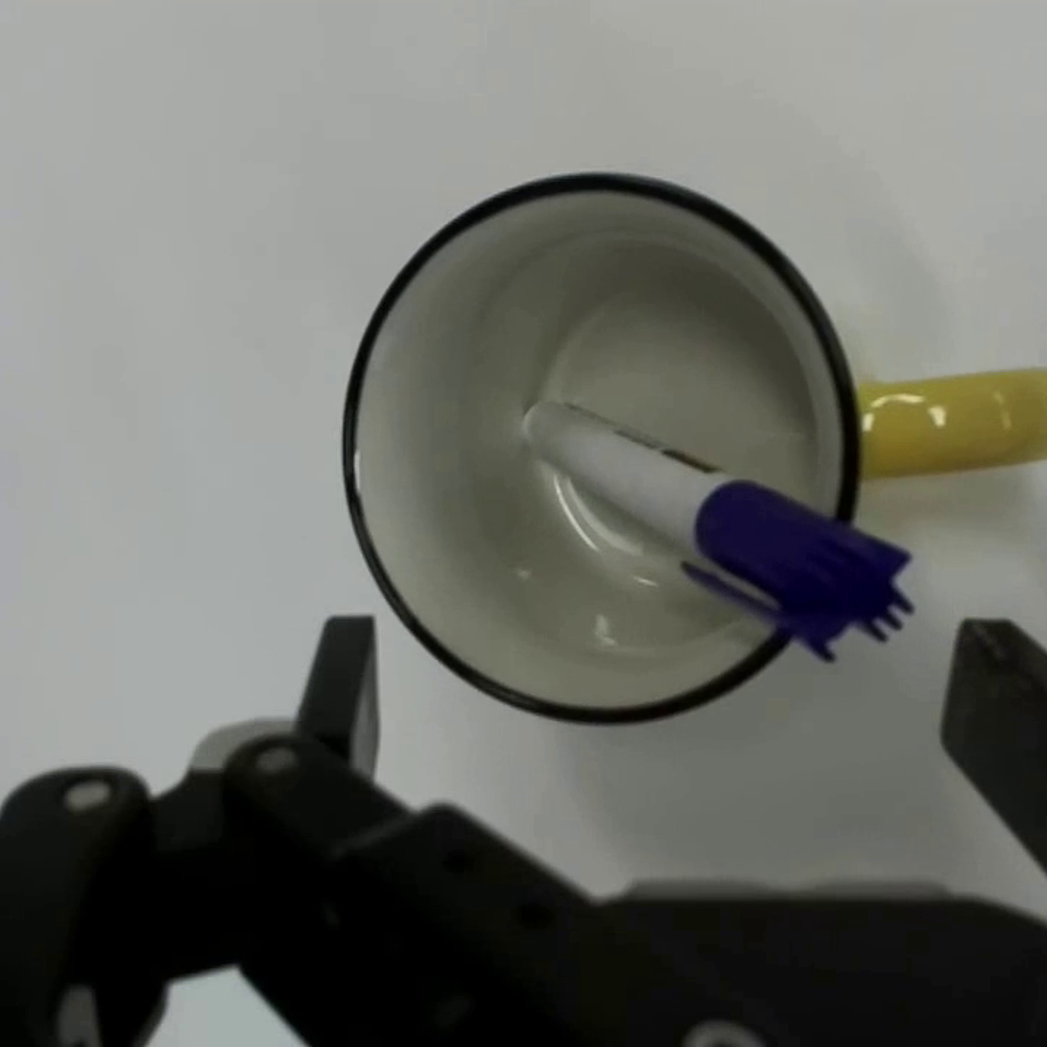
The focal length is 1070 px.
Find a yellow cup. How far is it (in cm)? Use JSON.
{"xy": [983, 419], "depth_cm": 17.6}
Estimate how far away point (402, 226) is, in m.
0.30
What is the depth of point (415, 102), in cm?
29.0
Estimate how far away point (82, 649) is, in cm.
37.0
